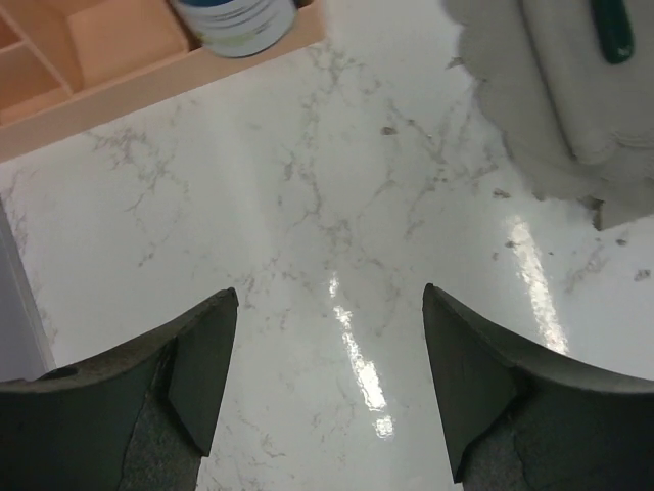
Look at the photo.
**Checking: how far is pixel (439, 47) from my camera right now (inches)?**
The camera is 10.3 inches from pixel (439, 47).

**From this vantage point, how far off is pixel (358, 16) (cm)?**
The camera is 26.7 centimetres from pixel (358, 16).

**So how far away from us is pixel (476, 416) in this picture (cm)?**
I'd say 9.3 centimetres.

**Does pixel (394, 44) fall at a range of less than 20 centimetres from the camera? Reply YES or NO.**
NO

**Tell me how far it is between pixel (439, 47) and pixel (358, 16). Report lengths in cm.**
Roughly 5.8 centimetres in a straight line.

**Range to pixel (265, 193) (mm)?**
Close to 280 millimetres.

